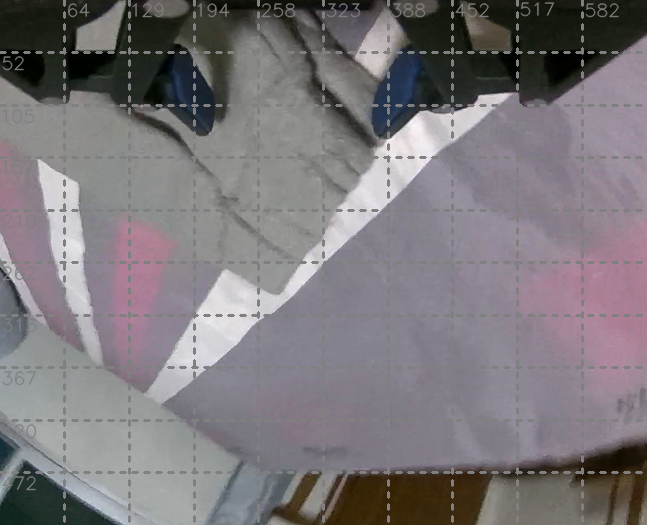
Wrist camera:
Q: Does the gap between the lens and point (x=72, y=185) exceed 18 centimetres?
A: Yes.
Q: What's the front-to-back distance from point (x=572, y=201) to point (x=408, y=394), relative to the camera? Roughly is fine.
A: by 21 centimetres
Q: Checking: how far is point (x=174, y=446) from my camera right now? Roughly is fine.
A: I'd estimate 153 centimetres.
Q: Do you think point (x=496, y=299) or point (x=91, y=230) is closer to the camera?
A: Point (x=496, y=299) is nearer the lens.
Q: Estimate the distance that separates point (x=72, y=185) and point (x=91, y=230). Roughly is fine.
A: 7 centimetres or so.
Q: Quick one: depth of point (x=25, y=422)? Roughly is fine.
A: I'd say 131 centimetres.
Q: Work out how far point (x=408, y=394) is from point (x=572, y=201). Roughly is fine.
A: Approximately 26 centimetres.
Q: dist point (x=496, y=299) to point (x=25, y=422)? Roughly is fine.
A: That's roughly 180 centimetres.
